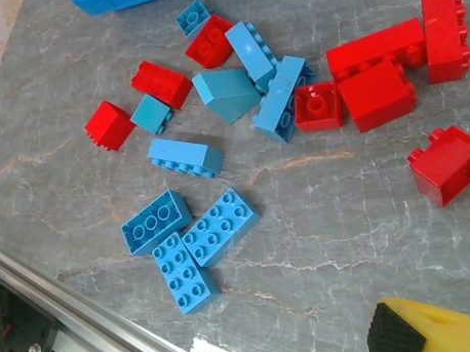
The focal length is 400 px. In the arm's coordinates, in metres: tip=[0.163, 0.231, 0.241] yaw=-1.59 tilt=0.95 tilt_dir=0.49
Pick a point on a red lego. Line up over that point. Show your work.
Red lego: at (442, 8)
Where the gripper would land: (375, 309)
Gap right in the picture ≈ 0.077 m
Gap up in the picture ≈ 0.192 m
Picture right, in the arm's axes = (cos(yaw), sin(yaw)) = (cos(-1.59), sin(-1.59)) = (-0.019, -1.000)
Picture up, in the arm's axes = (-sin(yaw), cos(yaw)) = (1.000, -0.019)
Move = gap right × picture right + gap up × picture up = 0.077 × (-0.019, -1.000) + 0.192 × (1.000, -0.019) = (0.191, -0.081) m
Goal = tip + move = (0.163, 0.231) + (0.191, -0.081) = (0.354, 0.150) m
Length of the move = √(0.191² + (-0.081)²) = 0.207 m
Lined up to begin with (within 0.02 m)? 0.207 ≥ 0.02, so no
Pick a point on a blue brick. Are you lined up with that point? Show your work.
Blue brick: at (166, 214)
Where the gripper would land: (375, 309)
Gap right in the picture ≈ -0.163 m
Gap up in the picture ≈ 0.083 m
Picture right, in the arm's axes = (cos(yaw), sin(yaw)) = (cos(-1.59), sin(-1.59)) = (-0.019, -1.000)
Picture up, in the arm's axes = (-sin(yaw), cos(yaw)) = (1.000, -0.019)
Move = gap right × picture right + gap up × picture up = -0.163 × (-0.019, -1.000) + 0.083 × (1.000, -0.019) = (0.086, 0.161) m
Goal = tip + move = (0.163, 0.231) + (0.086, 0.161) = (0.249, 0.392) m
Length of the move = √(0.086² + 0.161²) = 0.183 m
Lined up (within 0.02 m)? 0.183 ≥ 0.02, so no
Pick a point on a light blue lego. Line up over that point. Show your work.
Light blue lego: at (231, 219)
Where the gripper would land: (375, 309)
Gap right in the picture ≈ -0.095 m
Gap up in the picture ≈ 0.070 m
Picture right, in the arm's axes = (cos(yaw), sin(yaw)) = (cos(-1.59), sin(-1.59)) = (-0.019, -1.000)
Picture up, in the arm's axes = (-sin(yaw), cos(yaw)) = (1.000, -0.019)
Move = gap right × picture right + gap up × picture up = -0.095 × (-0.019, -1.000) + 0.070 × (1.000, -0.019) = (0.072, 0.094) m
Goal = tip + move = (0.163, 0.231) + (0.072, 0.094) = (0.235, 0.325) m
Length of the move = √(0.072² + 0.094²) = 0.118 m
Lined up to begin with (within 0.02 m)? 0.118 ≥ 0.02, so no
